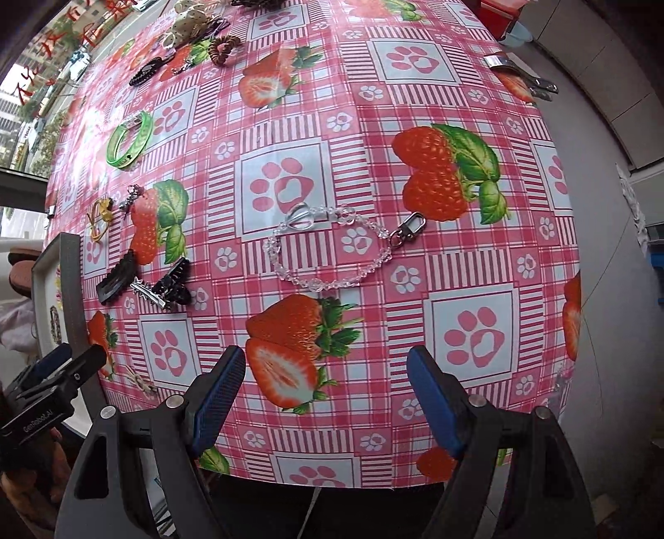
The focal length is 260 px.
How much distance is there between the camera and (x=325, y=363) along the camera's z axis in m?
0.17

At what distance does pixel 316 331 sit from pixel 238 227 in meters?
0.10

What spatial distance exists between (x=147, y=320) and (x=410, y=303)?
23.4 cm

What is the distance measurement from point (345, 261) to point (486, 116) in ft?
0.59

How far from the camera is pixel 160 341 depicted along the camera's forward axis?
0.657 ft

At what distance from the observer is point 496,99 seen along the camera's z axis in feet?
0.48

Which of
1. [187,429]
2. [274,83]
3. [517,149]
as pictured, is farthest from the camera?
[274,83]

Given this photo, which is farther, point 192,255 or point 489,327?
point 192,255

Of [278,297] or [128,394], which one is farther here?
[128,394]

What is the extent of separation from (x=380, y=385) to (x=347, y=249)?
0.322 feet

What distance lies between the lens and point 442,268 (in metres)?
0.16

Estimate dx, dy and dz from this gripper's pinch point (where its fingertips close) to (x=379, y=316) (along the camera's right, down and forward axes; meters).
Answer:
(0.035, -0.014, 0.038)

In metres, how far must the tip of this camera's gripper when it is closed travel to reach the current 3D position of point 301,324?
0.05

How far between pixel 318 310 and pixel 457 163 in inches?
5.91

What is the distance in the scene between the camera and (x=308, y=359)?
17.5 centimetres

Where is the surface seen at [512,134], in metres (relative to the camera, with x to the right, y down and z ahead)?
(0.161, -0.129, 0.147)

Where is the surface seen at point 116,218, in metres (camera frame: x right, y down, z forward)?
(-0.237, -0.074, 0.210)

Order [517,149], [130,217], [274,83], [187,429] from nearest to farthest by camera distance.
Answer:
[187,429] → [517,149] → [274,83] → [130,217]

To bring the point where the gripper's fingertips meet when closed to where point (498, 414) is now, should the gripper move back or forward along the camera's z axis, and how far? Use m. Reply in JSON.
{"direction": "back", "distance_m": 0.069}

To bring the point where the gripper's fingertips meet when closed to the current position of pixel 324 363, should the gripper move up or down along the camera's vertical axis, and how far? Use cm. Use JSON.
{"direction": "down", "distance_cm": 2.0}

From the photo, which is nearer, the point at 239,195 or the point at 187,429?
the point at 187,429

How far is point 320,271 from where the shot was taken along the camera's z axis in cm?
17.4

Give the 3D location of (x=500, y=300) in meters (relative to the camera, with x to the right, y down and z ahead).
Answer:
(0.127, 0.013, 0.153)

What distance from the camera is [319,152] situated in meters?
0.17

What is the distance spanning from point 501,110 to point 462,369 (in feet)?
0.74

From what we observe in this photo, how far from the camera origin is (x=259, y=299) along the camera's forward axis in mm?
181

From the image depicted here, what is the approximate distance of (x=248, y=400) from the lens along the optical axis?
18.4 cm
